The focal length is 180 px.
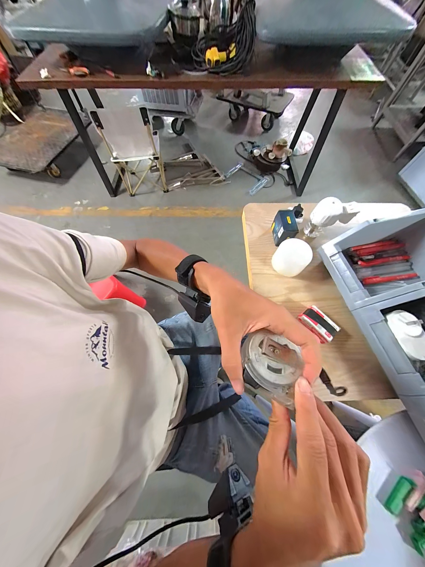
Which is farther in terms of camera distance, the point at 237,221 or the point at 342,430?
the point at 237,221

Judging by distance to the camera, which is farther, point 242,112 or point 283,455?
point 242,112

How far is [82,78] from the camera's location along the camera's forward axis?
0.90 meters

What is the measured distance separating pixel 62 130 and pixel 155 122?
86.8 centimetres

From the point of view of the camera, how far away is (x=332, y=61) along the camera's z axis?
97.1 centimetres

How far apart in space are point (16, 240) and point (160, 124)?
2.41 metres

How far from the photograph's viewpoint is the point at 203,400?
497 mm

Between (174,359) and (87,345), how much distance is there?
31.1cm

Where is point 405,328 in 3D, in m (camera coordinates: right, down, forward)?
(0.354, 0.083, 0.331)

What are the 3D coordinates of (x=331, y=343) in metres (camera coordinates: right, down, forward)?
(0.250, 0.125, 0.379)

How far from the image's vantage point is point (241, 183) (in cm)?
160.8

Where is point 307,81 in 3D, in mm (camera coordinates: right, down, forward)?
(491, -1049, 935)

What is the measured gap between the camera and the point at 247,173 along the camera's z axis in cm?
165.8

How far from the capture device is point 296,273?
1.414 feet

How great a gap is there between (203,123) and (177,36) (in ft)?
4.29

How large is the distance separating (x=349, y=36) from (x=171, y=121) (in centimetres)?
154.8

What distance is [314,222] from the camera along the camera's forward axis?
17.56 inches

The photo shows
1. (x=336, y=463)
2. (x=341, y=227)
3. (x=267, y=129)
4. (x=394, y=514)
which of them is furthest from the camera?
(x=267, y=129)

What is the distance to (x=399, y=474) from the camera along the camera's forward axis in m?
0.30

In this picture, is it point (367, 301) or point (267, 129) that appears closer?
point (367, 301)

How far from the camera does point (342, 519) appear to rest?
0.399ft

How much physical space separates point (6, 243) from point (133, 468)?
0.39 metres

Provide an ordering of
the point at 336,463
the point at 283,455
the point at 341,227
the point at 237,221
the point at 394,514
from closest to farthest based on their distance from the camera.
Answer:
the point at 336,463 → the point at 283,455 → the point at 394,514 → the point at 341,227 → the point at 237,221
